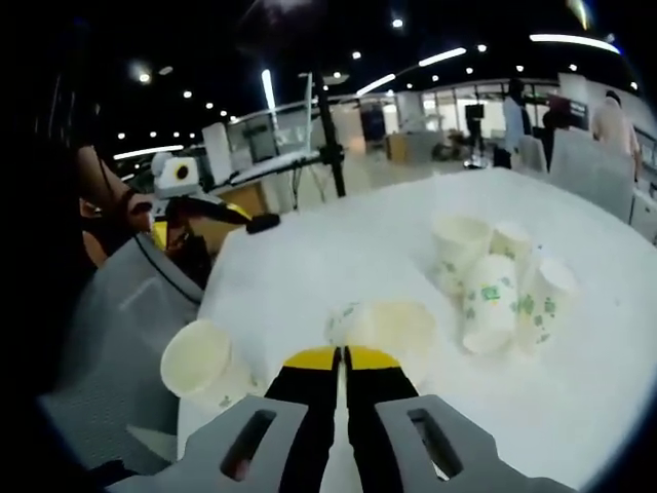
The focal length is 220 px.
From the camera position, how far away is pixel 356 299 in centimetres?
27.4

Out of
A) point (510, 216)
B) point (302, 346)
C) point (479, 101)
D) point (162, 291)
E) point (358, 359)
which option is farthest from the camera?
point (479, 101)

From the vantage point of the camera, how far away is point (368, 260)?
0.346m

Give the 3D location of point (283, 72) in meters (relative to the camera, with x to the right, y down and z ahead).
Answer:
(-1.203, -3.857, 3.459)

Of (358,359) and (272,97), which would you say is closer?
(358,359)

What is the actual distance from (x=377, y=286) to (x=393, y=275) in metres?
0.031

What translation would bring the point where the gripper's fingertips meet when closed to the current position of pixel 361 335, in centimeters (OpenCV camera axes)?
(0.2, -0.5, -0.5)

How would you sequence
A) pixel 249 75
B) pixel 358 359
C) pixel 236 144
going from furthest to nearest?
pixel 236 144
pixel 249 75
pixel 358 359

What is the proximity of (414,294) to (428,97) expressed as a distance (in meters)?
6.085

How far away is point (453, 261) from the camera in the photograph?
22.1 centimetres

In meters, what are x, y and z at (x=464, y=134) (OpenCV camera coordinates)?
(2.930, -2.716, 3.969)

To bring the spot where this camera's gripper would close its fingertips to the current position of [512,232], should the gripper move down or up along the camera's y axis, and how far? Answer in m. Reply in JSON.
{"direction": "up", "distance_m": 0.075}

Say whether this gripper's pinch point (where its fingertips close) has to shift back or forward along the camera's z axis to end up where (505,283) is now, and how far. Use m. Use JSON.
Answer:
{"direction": "forward", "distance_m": 0.031}

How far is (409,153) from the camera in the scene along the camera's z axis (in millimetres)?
4468

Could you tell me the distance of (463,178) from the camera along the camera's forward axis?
0.692m

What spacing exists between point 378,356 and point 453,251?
173mm

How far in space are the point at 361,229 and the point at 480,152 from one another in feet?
16.385

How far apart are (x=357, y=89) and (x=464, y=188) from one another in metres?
5.586

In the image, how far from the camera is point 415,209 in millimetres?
496

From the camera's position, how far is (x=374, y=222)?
1.540ft

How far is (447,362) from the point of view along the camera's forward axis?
0.562 feet

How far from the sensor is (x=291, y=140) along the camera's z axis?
5116mm

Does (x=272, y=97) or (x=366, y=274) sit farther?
(x=272, y=97)

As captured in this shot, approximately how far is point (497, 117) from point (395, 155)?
9.047 feet

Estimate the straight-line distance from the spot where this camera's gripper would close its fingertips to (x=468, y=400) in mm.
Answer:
125

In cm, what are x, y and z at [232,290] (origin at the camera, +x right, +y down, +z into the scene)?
(-18.3, 6.9, 33.9)

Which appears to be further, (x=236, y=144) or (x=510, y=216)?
(x=236, y=144)
